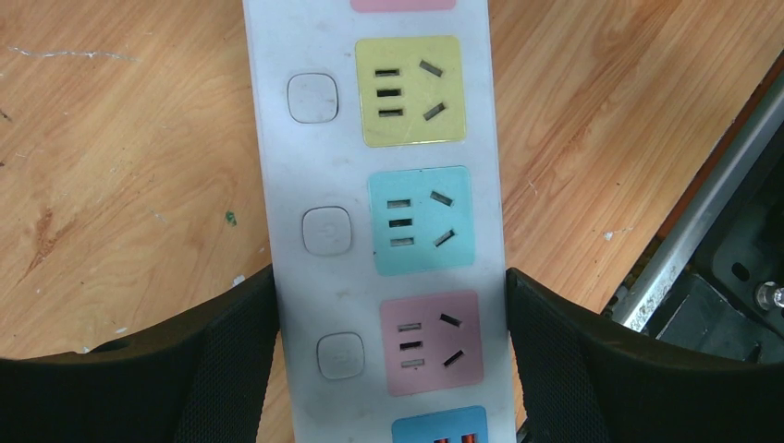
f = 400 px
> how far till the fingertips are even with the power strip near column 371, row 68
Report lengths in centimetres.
3.4
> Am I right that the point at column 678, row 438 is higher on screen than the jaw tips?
no
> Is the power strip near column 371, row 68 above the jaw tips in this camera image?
yes
